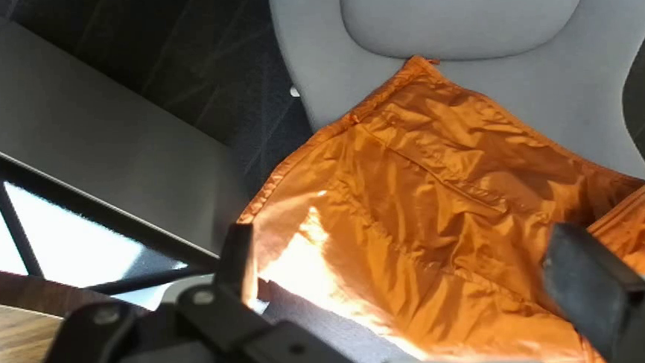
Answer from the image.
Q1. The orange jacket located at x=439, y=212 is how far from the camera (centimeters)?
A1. 76.4 cm.

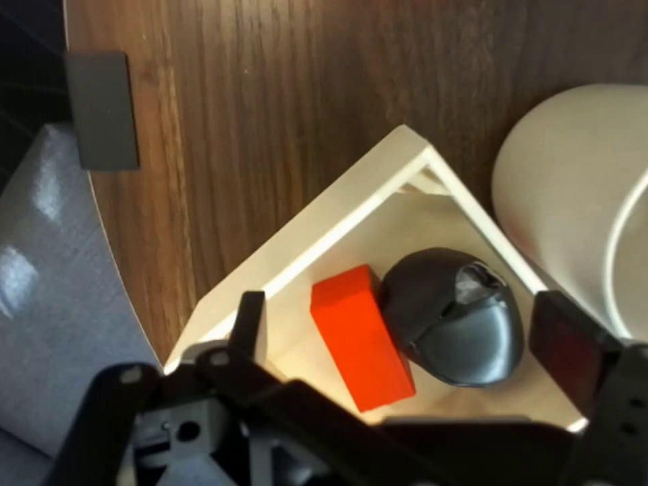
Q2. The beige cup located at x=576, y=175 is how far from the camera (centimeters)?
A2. 15.0 cm.

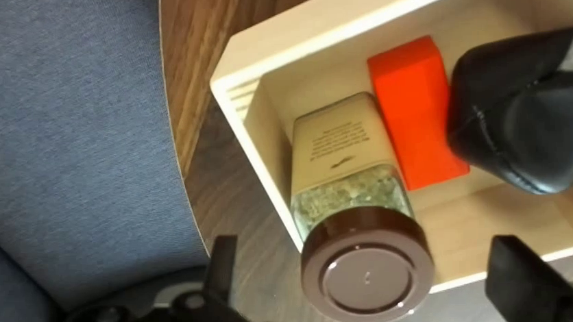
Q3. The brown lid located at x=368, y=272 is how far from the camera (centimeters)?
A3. 16.0 cm.

